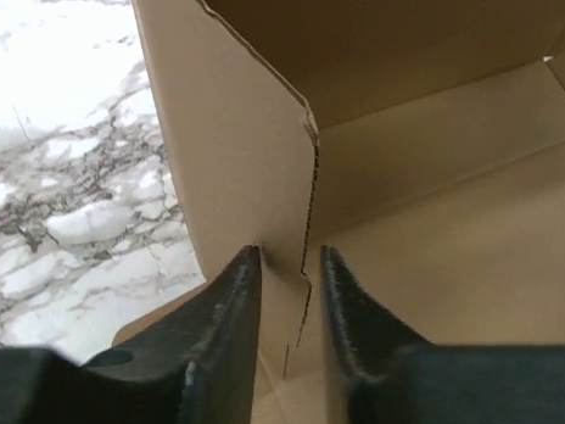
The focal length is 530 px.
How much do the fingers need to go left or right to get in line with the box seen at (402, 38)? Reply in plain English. Approximately 52 millimeters to the right.
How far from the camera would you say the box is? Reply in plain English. Its depth is about 263 millimeters.
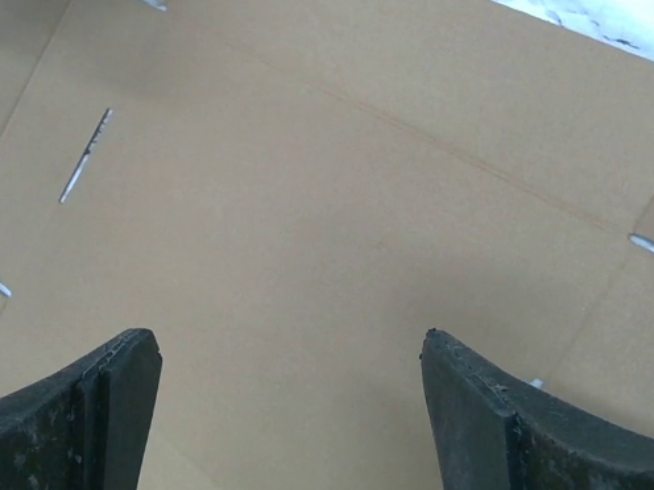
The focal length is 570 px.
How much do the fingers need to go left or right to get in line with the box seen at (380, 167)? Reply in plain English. Approximately 37 millimeters to the right.
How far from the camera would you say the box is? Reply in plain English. Its depth is about 250 millimeters.
